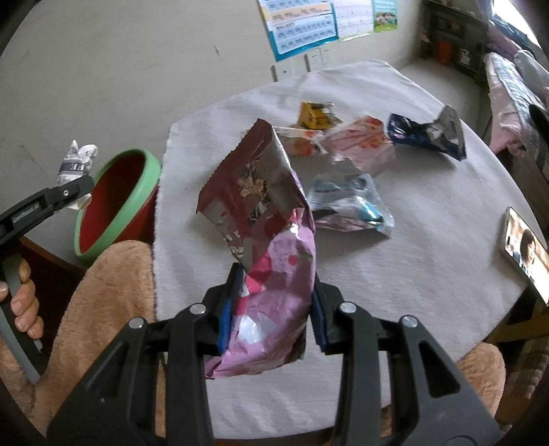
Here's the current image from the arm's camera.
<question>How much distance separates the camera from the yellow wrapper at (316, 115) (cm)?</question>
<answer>About 26.0 cm from the camera.</answer>
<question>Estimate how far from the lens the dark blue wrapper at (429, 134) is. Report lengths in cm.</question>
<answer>Depth: 19.4 cm.</answer>
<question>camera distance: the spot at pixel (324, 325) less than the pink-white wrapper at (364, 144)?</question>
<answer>Yes</answer>
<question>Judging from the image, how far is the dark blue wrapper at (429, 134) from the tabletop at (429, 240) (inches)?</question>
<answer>Looks like 5.2 in.</answer>
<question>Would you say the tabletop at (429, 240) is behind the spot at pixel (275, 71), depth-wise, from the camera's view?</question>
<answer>No</answer>
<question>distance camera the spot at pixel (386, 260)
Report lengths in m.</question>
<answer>0.175 m from the camera.</answer>
